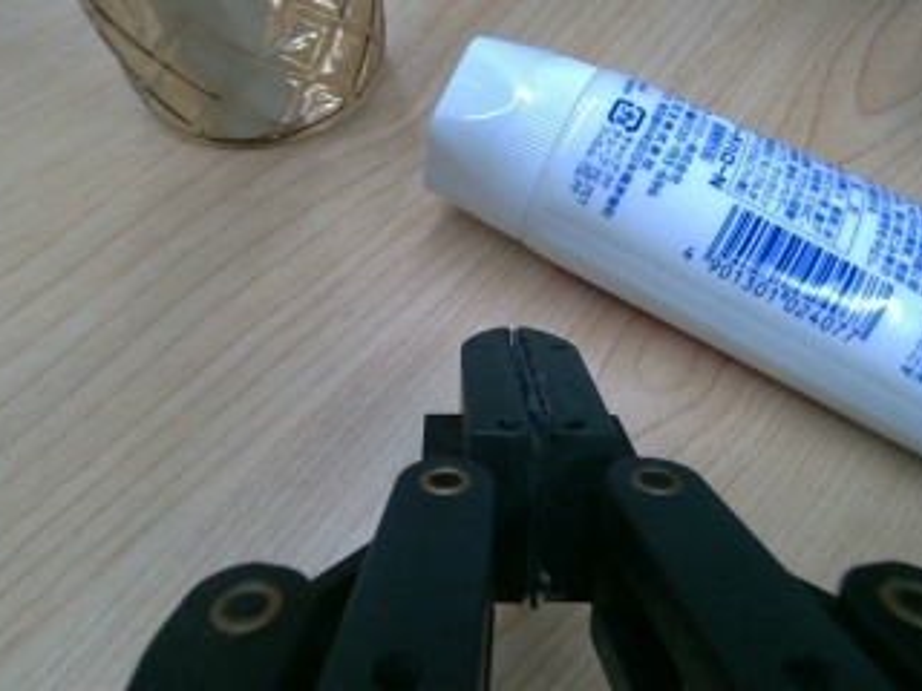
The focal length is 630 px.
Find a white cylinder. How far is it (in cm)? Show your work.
Position in the image: (865, 295)
Edges: (728, 350), (824, 166)
Span in pixels = √((824 - 728)² + (350 - 166)²) = 208 px
Real span ≈ 3.9 cm
Distance from the camera = focal length × real span / span in pixels = 630 × 3.9 / 208 = 11.8 cm
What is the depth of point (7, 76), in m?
0.18
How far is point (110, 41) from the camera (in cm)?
14.4
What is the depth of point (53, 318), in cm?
14.4
